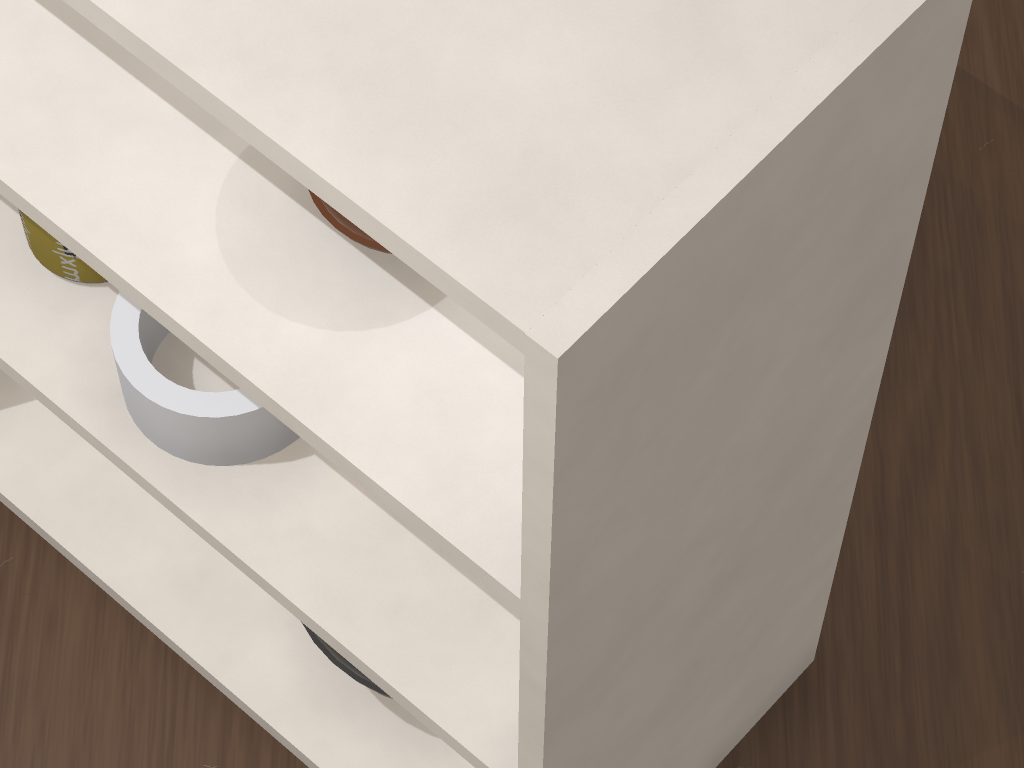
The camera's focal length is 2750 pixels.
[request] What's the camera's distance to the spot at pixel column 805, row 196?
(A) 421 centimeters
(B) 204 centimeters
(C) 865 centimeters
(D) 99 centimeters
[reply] D
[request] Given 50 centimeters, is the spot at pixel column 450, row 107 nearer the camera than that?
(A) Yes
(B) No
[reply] B
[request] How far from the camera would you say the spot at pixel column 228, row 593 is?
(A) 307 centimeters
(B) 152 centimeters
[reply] B
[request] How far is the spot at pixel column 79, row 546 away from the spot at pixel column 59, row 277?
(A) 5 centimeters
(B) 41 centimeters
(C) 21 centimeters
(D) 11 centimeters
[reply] C
